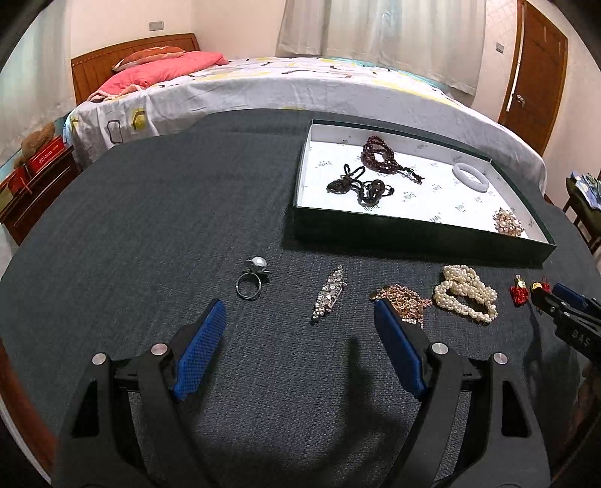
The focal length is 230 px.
Q: I need to know which of the spot at pixel (189, 202) and the spot at pixel (333, 343) is farther from the camera.
A: the spot at pixel (189, 202)
Q: How much further away from here is the spot at pixel (447, 110) than the spot at pixel (115, 150)?
A: about 8.2 cm
Q: How far into the scene is the spot at pixel (405, 405), counting from the camera?
A: about 10.2 cm
Q: Which has the larger depth value, the spot at pixel (314, 231) or the spot at pixel (446, 170)?
A: the spot at pixel (446, 170)
